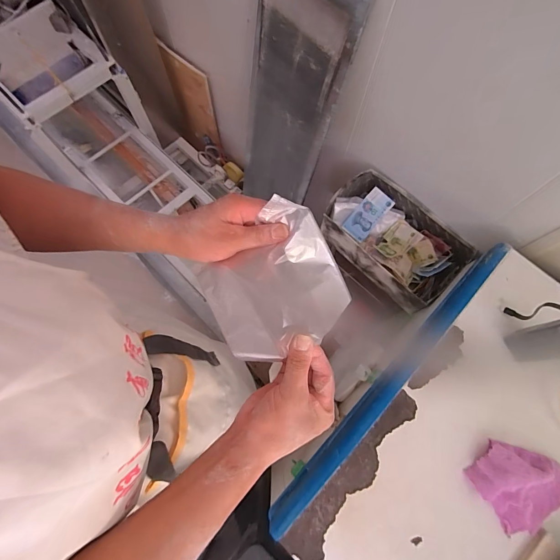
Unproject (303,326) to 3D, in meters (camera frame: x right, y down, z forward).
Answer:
(0.025, 0.050, 0.361)

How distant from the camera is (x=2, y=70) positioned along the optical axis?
1041 millimetres

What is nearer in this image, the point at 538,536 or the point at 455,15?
the point at 538,536

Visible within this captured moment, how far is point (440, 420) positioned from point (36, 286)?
0.61 metres

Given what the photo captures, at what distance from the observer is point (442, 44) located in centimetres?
62.7

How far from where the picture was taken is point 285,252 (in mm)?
372

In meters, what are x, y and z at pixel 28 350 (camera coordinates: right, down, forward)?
(-0.148, 0.041, 0.195)

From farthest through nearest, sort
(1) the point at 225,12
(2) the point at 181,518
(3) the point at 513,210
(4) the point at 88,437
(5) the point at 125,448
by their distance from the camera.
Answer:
(1) the point at 225,12
(3) the point at 513,210
(2) the point at 181,518
(5) the point at 125,448
(4) the point at 88,437

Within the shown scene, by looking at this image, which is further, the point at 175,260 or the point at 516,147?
the point at 175,260

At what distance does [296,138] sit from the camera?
0.93 metres

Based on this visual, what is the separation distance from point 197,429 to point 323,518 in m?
0.26

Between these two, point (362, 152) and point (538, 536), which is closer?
point (538, 536)

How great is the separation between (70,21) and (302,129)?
0.90 meters

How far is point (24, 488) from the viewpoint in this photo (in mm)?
178

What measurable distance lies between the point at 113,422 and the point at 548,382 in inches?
26.52

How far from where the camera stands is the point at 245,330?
0.38 metres

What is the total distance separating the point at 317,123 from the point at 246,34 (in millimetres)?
395

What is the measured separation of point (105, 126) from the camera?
1432 millimetres

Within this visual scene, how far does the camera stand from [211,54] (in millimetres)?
1133

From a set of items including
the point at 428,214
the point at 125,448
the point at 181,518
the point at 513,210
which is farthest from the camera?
the point at 428,214

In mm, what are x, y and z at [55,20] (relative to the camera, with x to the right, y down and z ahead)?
(-711, -824, 1052)

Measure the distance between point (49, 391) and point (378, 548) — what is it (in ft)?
1.86

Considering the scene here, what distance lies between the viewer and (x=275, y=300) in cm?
37.1
